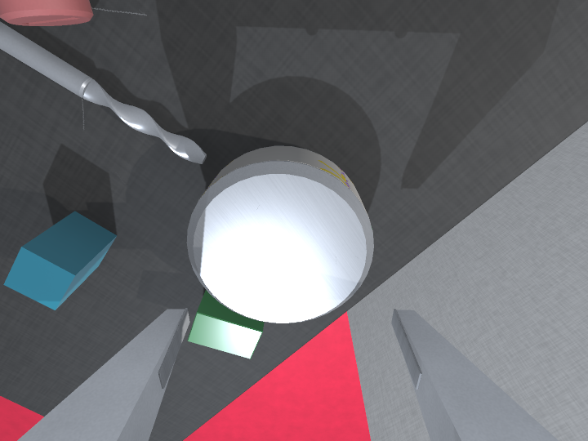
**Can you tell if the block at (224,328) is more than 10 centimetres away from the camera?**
yep

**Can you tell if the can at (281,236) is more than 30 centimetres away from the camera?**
nope

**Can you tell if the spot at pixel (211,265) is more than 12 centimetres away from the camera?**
yep

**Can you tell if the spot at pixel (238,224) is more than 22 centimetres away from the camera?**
nope

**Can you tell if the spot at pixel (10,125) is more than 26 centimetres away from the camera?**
nope

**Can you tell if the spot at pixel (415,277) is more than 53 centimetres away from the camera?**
yep

